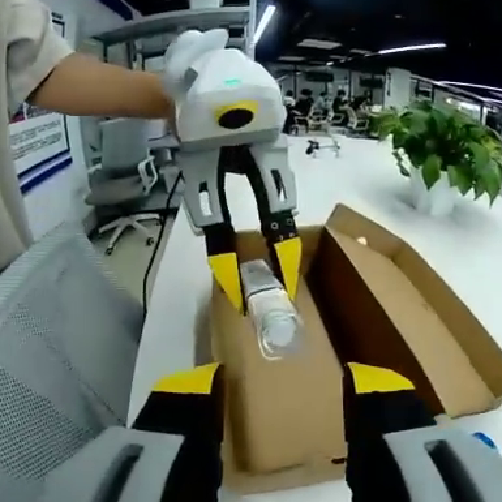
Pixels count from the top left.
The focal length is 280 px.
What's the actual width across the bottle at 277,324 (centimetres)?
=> Best guess: 2.6 cm.
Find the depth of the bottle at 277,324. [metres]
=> Around 0.149 m.
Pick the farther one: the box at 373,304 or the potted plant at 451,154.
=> It would be the potted plant.
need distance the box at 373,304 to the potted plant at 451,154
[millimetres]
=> 481 mm or so.
